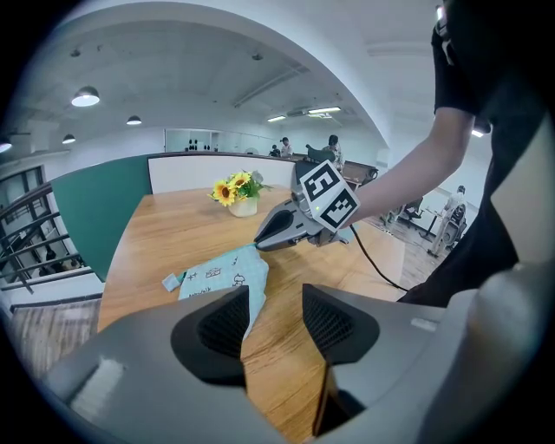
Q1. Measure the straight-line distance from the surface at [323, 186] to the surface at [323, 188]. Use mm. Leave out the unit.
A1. 3

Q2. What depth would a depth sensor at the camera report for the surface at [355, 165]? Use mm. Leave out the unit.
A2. 3760

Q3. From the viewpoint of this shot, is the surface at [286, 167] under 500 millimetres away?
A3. no

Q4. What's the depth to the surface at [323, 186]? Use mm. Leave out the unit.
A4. 179

